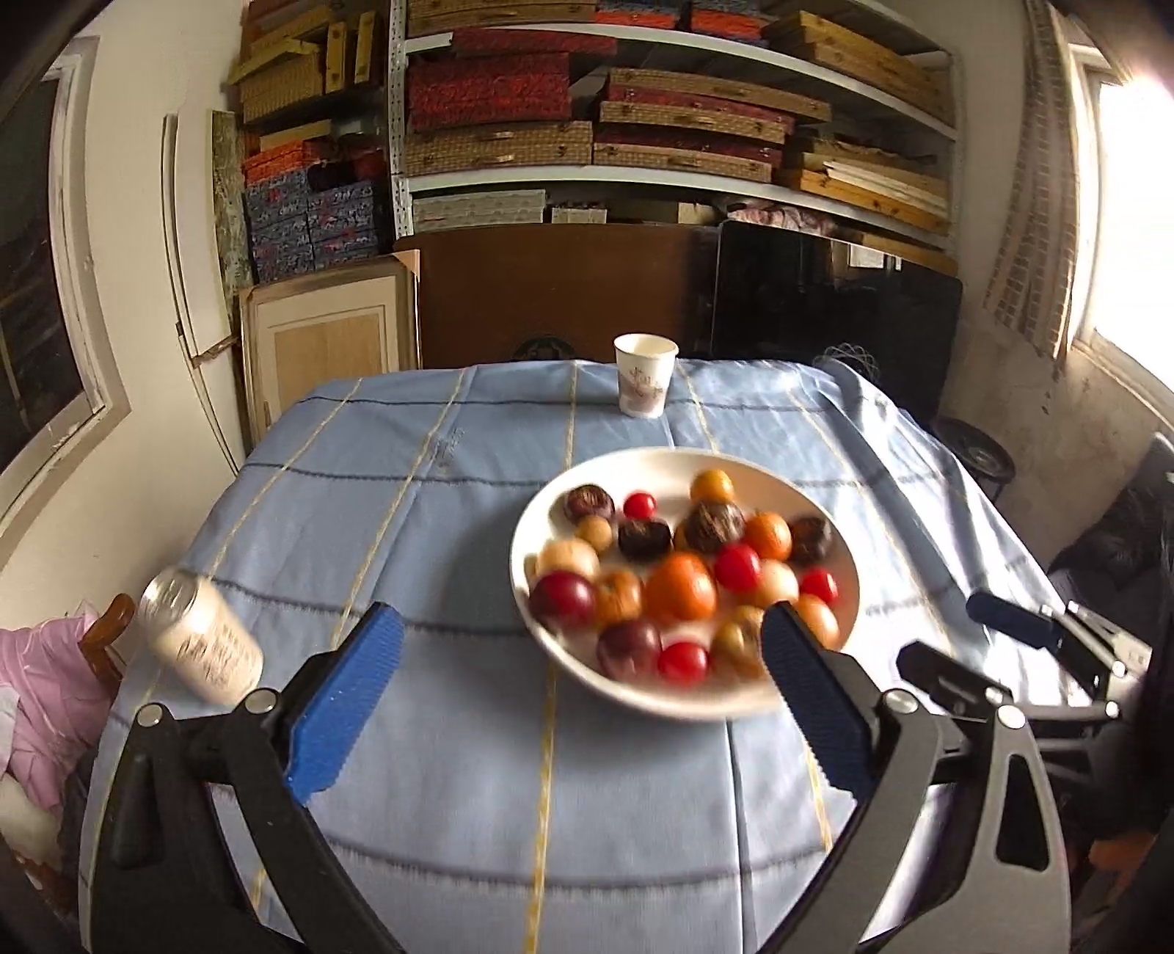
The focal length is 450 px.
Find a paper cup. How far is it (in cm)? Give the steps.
Location: (646, 359)
Opposite edges: (617, 370), (669, 381)
Size in the image = √((669 - 617)² + (381 - 370)²) = 53 px
True size ≈ 6.0 cm
Depth = focal length × true size / size in the image = 450 × 6.0 / 53 = 50.9 cm
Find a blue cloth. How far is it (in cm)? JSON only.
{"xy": [393, 488], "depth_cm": 41.1}
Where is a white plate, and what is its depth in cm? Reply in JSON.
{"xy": [662, 472], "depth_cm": 40.0}
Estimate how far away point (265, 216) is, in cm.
103.8
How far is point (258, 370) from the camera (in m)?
1.160
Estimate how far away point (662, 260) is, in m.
1.159
